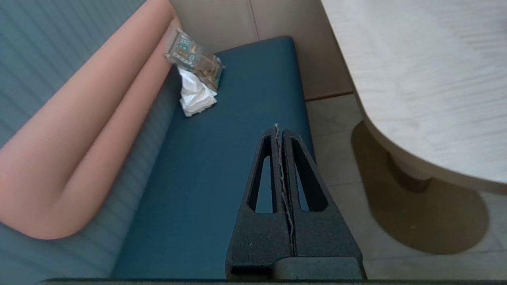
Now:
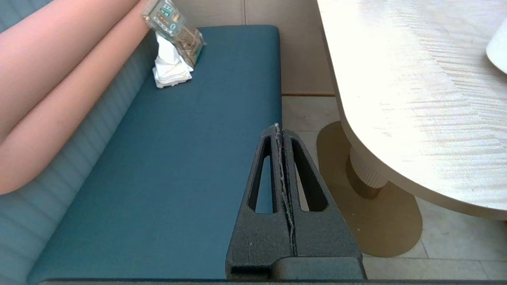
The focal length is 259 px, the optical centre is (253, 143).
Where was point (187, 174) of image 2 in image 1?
[225, 194]
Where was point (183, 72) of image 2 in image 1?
[208, 98]
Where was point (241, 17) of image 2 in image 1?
[254, 34]
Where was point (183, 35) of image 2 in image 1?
[202, 64]
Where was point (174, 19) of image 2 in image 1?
[192, 50]
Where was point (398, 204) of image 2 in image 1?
[453, 193]
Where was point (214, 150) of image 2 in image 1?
[247, 167]
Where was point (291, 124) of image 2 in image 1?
[322, 127]
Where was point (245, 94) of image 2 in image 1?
[269, 107]
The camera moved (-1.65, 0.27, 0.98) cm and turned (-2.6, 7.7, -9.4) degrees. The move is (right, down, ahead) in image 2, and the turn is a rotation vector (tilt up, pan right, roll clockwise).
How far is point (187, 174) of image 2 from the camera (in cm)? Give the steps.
Same point in image 1: (225, 194)
Lens distortion: small
Without the rotation = (225, 194) rotated by (2.6, -7.7, 9.4) degrees = (182, 175)
Disparity in x = 182 - 187 = -5 px, too small to triangulate
Depth ≈ 72.5 cm
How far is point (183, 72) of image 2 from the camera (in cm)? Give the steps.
Same point in image 1: (208, 98)
Lens distortion: small
Without the rotation = (208, 98) rotated by (2.6, -7.7, 9.4) degrees = (180, 74)
Disparity in x = 180 - 183 = -3 px, too small to triangulate
Depth ≈ 102.7 cm
